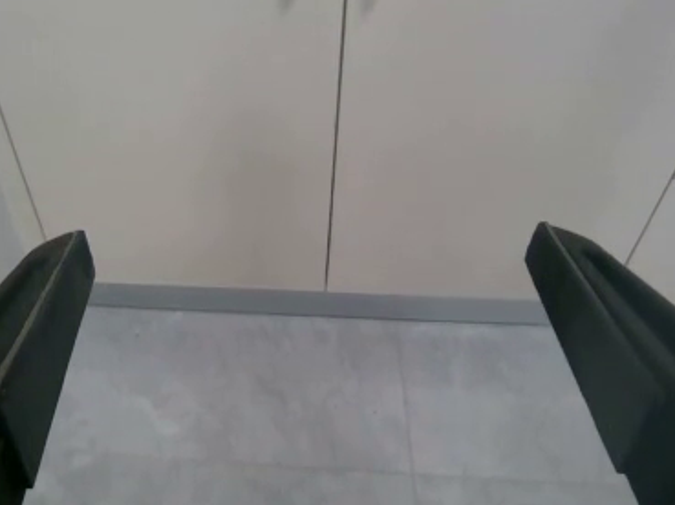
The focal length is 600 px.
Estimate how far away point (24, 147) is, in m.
0.732
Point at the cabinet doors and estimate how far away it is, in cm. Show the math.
Location: (235, 103)
Edge pixels: (8, 113), (333, 113)
Size in pixels = 333 - 8 = 325 px
Actual size ~ 38.1 cm
Distance from the camera = focal length * actual size / size in pixels = 600 * 38.1 / 325 = 70.3 cm
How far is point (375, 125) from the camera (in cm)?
68.7
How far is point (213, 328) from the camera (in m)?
0.979
